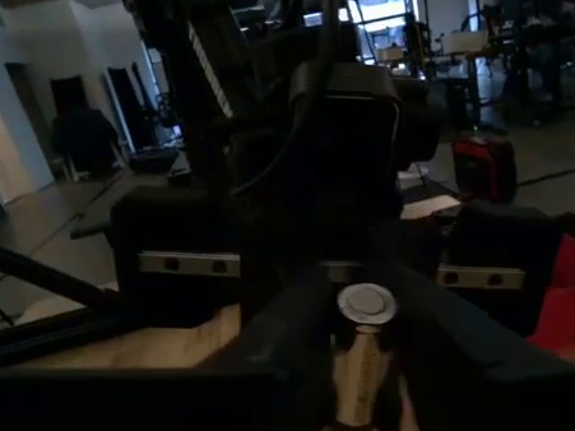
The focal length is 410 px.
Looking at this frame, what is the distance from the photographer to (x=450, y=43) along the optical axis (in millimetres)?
4438

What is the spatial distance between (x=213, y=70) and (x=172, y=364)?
0.329 metres

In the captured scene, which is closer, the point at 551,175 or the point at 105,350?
the point at 105,350

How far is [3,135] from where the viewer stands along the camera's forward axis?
191.03 inches

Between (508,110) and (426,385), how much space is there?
5050mm

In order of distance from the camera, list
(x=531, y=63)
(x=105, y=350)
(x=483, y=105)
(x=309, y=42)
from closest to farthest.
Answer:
(x=309, y=42) < (x=105, y=350) < (x=531, y=63) < (x=483, y=105)

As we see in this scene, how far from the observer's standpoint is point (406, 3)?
451.4 cm

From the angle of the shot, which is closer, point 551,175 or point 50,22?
point 551,175

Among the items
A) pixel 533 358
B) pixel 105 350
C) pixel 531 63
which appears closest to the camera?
pixel 533 358

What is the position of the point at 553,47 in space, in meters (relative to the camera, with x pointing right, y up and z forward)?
(2.674, 1.684, 3.902)

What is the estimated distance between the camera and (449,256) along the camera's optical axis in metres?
0.195

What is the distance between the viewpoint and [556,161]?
293.7 cm

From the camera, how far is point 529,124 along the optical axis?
4015 mm

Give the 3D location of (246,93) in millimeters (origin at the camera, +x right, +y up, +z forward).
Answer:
(-33, 101, 345)

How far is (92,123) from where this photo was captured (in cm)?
445.0

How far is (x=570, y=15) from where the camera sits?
378.6 centimetres

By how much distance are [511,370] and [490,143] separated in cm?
294.1

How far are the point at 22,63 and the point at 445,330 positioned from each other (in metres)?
6.158

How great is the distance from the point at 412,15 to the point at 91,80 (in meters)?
3.849

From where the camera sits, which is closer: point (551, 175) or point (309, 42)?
point (309, 42)

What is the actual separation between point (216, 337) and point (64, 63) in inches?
218.48

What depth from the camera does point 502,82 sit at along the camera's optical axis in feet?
14.283

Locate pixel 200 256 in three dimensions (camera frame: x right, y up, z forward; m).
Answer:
(-0.039, -0.019, 0.194)
